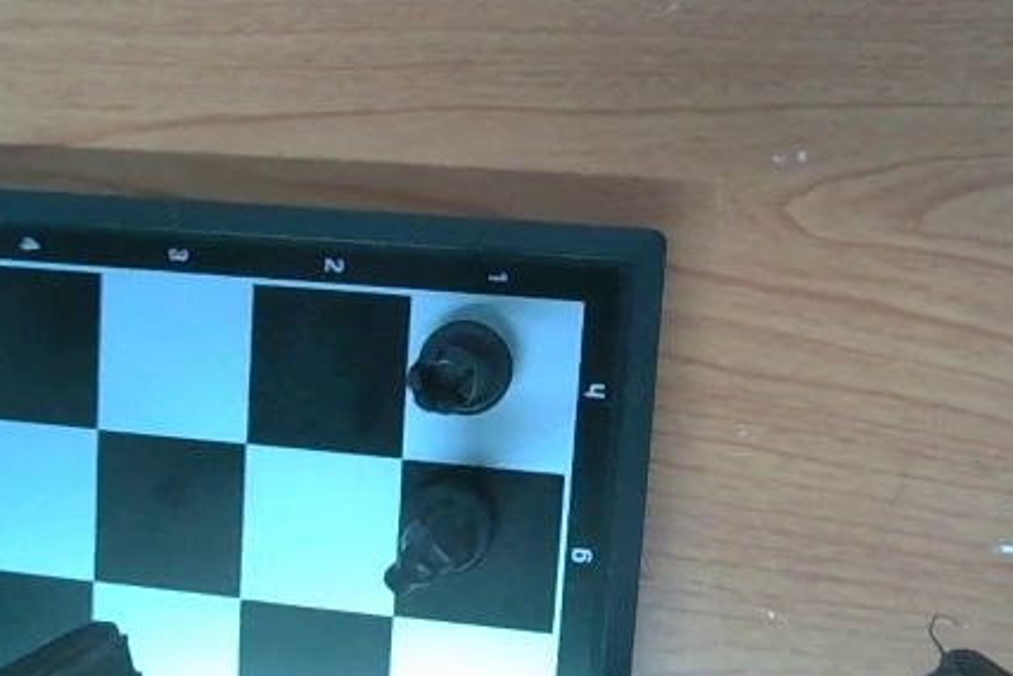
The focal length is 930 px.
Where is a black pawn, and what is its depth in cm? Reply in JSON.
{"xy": [447, 518], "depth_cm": 16.8}
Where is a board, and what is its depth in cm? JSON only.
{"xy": [58, 411], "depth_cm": 18.7}
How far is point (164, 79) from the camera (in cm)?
19.5
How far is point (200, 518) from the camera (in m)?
0.18
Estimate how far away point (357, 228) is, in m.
0.18
